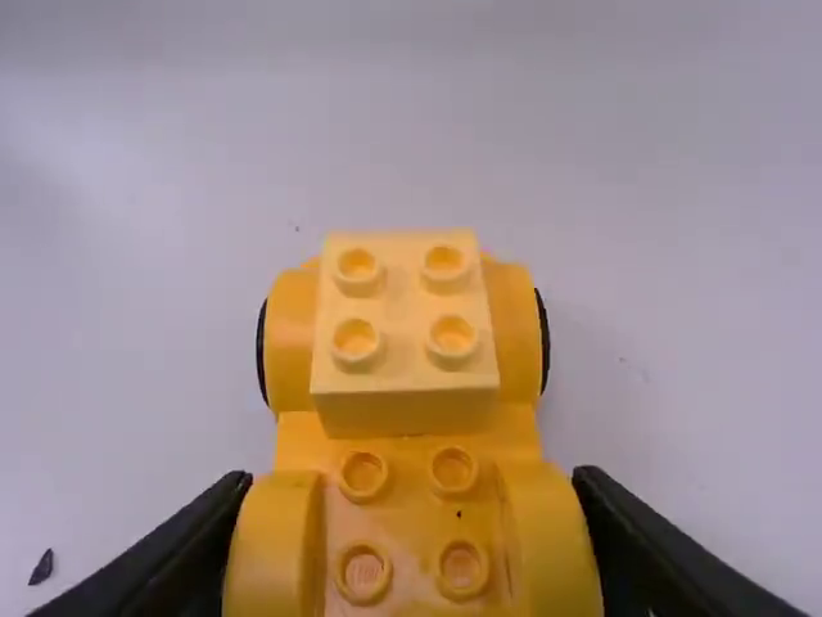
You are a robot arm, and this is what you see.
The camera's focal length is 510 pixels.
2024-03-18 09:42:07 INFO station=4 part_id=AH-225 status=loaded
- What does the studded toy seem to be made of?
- It seems to be made of plastic.
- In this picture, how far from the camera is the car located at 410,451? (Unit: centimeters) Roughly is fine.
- Depth: 9 centimetres.
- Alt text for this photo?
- A yellow toy vehicle with a pale yellow block on it, seen from above on a light surface.
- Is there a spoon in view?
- No, no spoon is visible.
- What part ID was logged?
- AH-225
